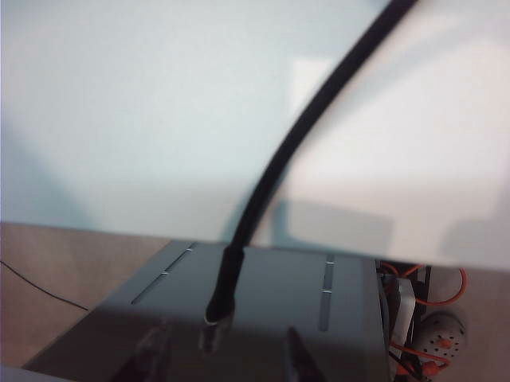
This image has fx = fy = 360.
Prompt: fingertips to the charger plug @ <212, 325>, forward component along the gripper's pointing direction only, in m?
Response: 0.008m

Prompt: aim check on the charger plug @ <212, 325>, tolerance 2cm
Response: yes

